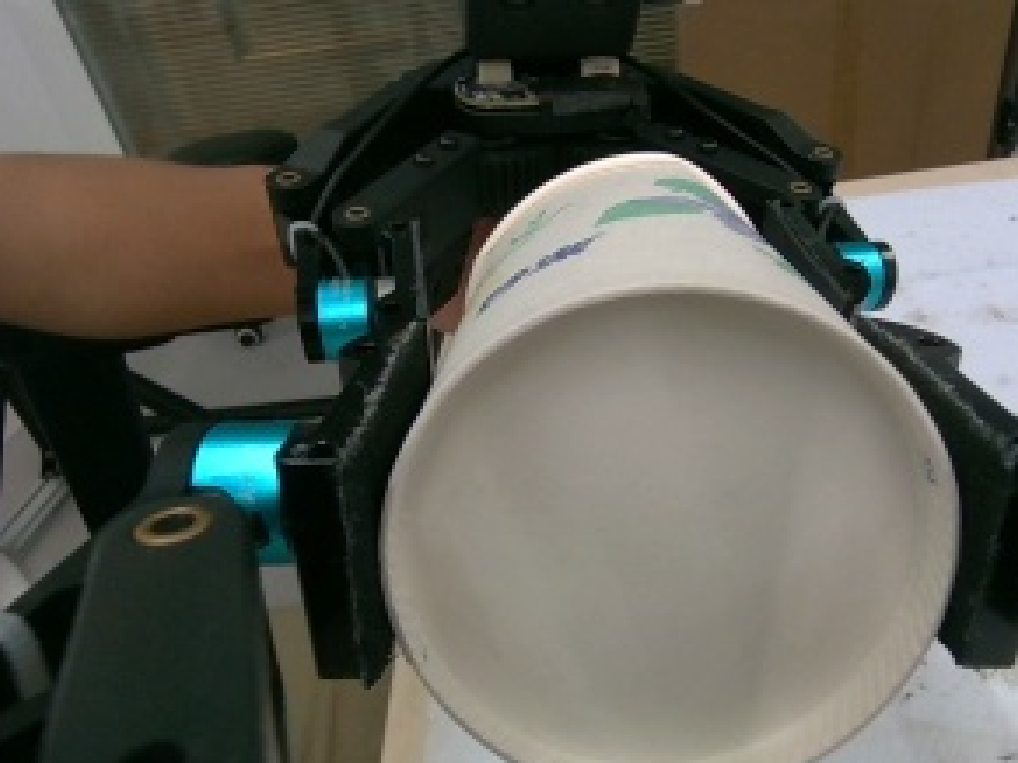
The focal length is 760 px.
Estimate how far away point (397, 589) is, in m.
0.08
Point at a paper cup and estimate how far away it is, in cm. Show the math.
Location: (669, 502)
Opposite edges: (441, 698), (841, 322)
Size in the image = √((841 − 441)² + (698 − 322)²) = 549 px
Actual size ≈ 5.6 cm
Depth = focal length × actual size / size in the image = 760 × 5.6 / 549 = 7.8 cm
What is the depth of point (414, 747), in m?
0.23
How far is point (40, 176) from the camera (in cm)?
33.9
